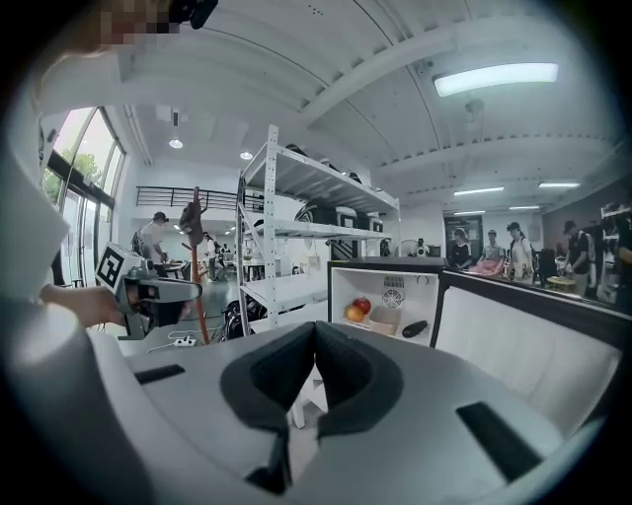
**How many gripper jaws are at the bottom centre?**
There are two gripper jaws.

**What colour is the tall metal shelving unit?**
White

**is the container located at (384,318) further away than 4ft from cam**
no

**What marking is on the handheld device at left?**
A black and white square marker

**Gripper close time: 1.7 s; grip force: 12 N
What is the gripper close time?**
1.7 s

